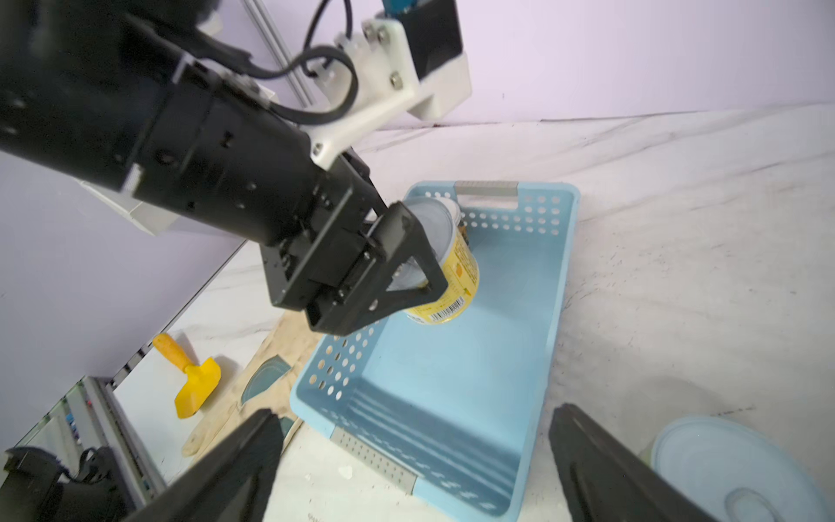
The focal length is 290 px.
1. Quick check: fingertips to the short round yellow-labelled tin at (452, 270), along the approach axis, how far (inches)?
approx. 4.4 inches
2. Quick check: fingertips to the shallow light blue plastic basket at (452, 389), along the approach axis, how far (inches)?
approx. 6.1 inches
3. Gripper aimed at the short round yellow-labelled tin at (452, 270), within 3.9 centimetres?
yep
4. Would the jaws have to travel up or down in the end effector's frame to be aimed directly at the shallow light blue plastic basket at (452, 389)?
down
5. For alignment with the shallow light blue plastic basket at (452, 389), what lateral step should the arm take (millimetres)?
right 40 millimetres
